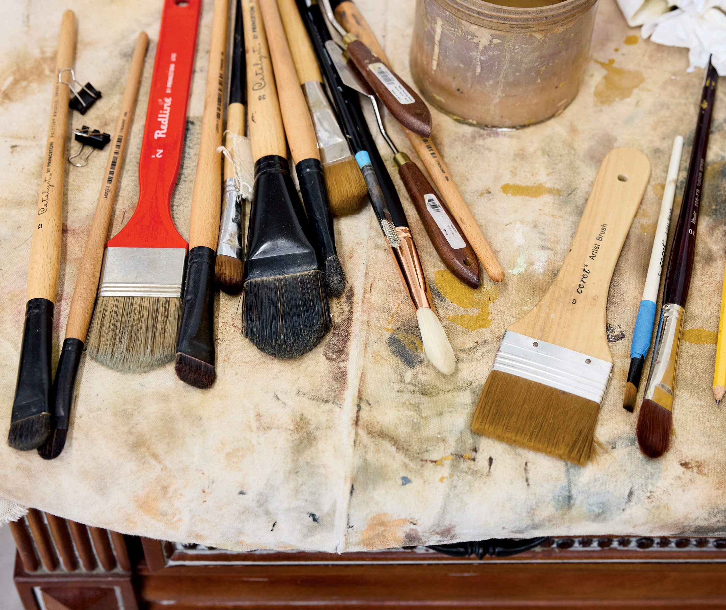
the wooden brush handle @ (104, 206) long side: 8 inches
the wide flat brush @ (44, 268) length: 11 inches
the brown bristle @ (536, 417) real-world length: 3 inches
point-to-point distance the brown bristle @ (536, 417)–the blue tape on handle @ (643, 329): 4 inches
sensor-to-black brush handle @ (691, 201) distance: 25 inches
